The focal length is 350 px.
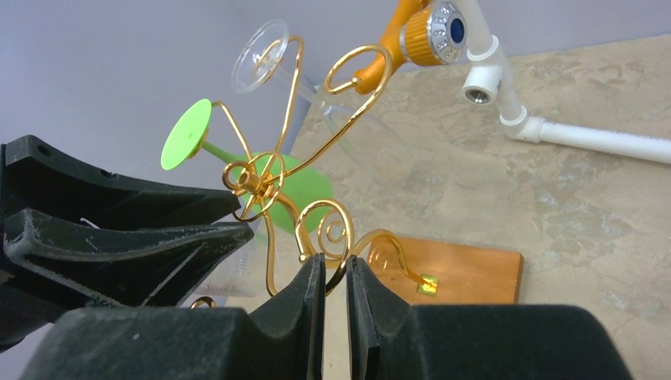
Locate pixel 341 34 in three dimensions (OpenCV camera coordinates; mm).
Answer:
(11, -297, 659)

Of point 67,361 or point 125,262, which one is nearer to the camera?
point 67,361

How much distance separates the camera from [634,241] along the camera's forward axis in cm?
35.6

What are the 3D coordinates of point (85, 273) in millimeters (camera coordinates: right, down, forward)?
(-120, 40, 164)

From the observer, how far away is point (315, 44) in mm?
716

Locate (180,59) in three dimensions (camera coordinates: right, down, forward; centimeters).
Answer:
(-28.1, -23.7, 62.6)

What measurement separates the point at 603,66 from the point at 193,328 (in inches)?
23.21

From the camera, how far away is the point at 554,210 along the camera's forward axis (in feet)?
1.361

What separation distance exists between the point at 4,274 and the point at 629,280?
19.21 inches

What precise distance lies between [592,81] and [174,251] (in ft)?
1.765

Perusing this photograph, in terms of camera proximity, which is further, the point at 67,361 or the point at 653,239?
the point at 653,239

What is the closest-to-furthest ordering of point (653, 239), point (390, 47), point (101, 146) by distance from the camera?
point (390, 47), point (653, 239), point (101, 146)

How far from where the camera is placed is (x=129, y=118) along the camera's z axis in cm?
57.8

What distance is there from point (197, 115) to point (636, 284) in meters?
0.466

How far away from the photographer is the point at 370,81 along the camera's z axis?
0.270 m

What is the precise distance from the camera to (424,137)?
582 millimetres

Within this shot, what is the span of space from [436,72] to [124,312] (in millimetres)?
668

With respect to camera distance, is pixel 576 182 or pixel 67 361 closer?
pixel 67 361

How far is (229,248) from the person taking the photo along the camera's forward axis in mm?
225

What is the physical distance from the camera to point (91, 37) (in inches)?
20.83

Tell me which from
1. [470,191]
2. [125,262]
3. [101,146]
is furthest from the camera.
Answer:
[101,146]

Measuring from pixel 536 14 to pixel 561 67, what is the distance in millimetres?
83

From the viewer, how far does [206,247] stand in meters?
0.213
